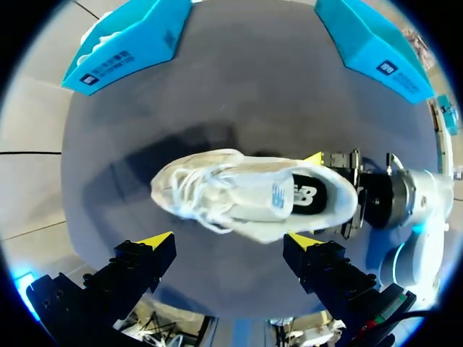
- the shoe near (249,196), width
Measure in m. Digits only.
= 0.091
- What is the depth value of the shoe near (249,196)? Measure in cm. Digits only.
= 16.4
